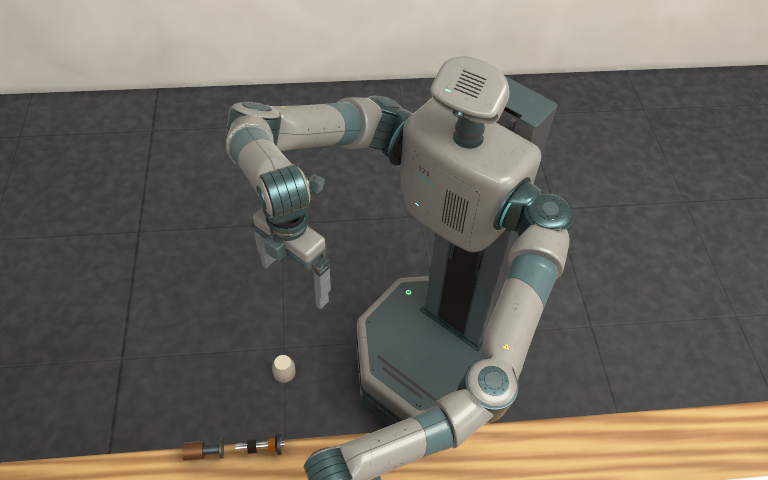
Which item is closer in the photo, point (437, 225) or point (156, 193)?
point (437, 225)

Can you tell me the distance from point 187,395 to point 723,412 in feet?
5.78

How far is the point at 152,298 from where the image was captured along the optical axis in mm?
2851

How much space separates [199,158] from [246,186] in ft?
0.93

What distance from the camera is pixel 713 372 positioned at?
8.984 ft

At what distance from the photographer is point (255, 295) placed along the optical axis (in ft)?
9.43

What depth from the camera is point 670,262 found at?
3.04 metres

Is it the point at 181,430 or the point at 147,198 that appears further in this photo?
the point at 147,198

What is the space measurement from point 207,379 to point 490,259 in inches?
47.26

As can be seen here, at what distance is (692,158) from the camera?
3.41m

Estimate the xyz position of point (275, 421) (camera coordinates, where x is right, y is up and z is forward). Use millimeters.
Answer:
(-385, -644, 2564)

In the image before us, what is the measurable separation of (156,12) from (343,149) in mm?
1032

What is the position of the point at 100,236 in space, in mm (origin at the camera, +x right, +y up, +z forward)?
(-1187, 15, 3024)

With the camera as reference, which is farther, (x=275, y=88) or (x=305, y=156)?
(x=275, y=88)

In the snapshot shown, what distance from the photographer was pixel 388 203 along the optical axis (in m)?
3.18

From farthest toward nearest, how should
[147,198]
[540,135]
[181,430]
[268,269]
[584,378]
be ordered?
[147,198] > [268,269] > [584,378] > [181,430] > [540,135]

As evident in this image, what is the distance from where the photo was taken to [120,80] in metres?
3.52

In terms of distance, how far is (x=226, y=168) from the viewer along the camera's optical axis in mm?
3276

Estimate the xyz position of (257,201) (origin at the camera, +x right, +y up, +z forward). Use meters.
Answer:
(-0.554, 0.169, 3.166)

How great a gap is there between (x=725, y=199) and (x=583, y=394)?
49.43 inches

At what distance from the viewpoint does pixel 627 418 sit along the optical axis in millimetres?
1761

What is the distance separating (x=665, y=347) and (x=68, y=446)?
2217 millimetres

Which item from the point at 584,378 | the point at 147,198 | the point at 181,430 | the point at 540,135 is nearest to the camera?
the point at 540,135
